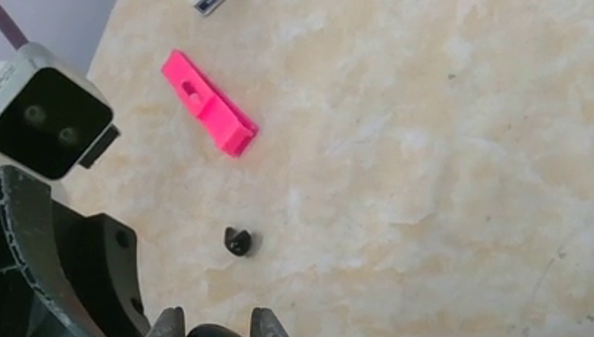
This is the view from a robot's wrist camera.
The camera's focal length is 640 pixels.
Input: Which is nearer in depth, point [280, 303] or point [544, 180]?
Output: Point [544, 180]
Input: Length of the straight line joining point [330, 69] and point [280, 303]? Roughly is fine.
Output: 167 millimeters
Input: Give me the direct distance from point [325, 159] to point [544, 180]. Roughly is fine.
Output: 143 millimeters
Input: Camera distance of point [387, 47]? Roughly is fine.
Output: 428 millimeters
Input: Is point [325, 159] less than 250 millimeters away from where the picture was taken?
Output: No
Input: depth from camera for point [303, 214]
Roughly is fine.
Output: 415 millimeters
